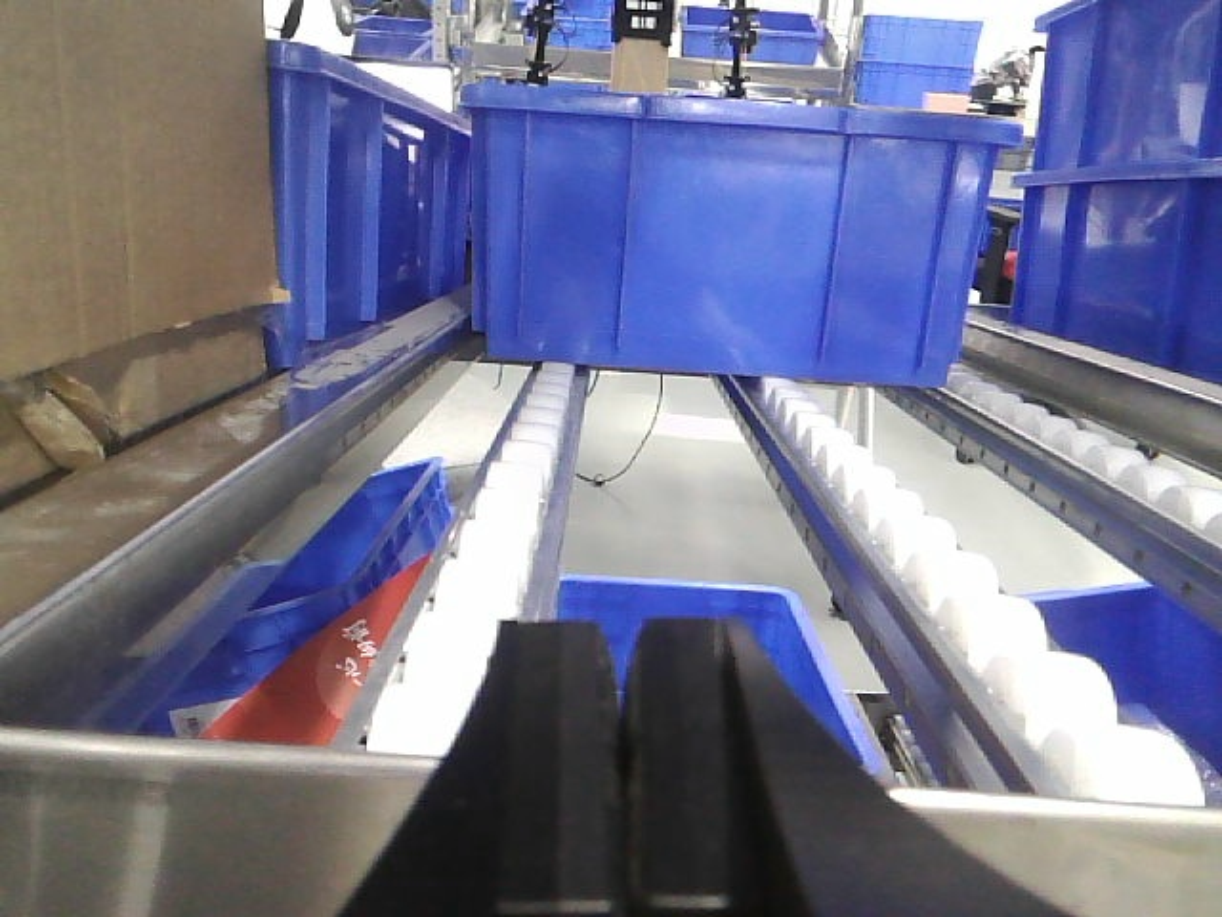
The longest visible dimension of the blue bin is 13 inches.
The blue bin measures 7 inches across.
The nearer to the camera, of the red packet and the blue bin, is the blue bin.
